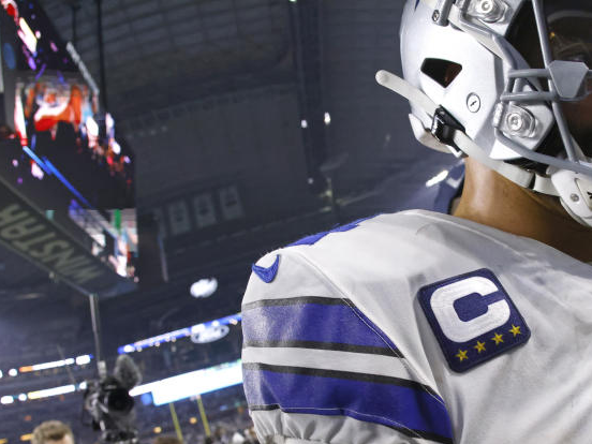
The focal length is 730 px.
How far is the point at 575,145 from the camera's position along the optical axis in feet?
3.38

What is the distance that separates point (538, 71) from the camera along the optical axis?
1.05m

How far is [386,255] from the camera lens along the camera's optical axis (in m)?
0.97

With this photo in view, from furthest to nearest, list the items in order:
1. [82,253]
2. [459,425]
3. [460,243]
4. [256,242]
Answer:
[256,242]
[82,253]
[460,243]
[459,425]

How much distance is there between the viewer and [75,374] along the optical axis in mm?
32759

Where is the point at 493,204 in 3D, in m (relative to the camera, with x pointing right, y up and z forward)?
(0.32, 0.03, 1.16)

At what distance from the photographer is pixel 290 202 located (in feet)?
93.9

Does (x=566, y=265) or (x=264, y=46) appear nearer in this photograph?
(x=566, y=265)

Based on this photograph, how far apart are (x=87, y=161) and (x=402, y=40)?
35.3 ft

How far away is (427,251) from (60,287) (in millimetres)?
27718

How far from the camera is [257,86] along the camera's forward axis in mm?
21705

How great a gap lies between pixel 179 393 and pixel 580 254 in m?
31.8

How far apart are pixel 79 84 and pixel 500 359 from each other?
11067 millimetres

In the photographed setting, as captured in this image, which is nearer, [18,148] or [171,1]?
[18,148]

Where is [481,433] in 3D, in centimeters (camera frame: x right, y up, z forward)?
(23, -26, 86)

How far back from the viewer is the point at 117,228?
566 inches

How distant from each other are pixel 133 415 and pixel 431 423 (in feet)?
11.4

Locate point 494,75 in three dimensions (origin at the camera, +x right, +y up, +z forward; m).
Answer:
(0.31, 0.22, 1.13)

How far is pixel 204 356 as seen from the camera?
33.0m

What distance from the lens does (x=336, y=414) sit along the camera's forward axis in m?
0.83

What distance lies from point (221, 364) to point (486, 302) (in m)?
32.0

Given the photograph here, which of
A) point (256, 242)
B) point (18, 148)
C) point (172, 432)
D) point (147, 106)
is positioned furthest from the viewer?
point (172, 432)

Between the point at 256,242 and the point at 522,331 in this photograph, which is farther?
the point at 256,242
